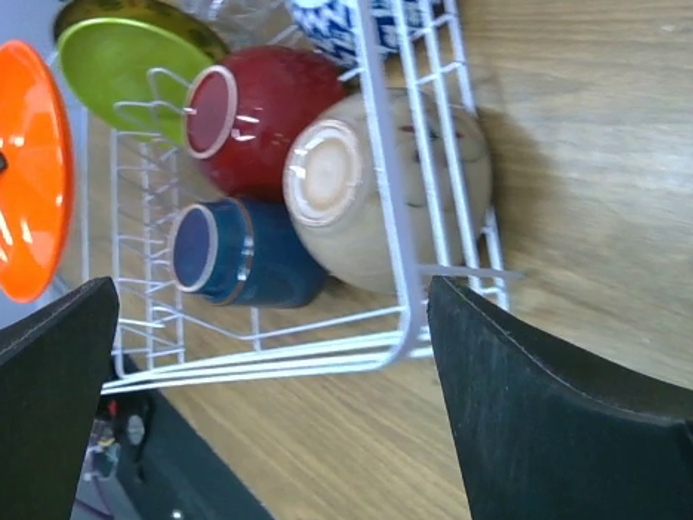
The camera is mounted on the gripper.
I need the distance from the fingertips to the rack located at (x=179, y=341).

40 centimeters

How far is the green plate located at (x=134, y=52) from where the fingertips are?

34 centimeters

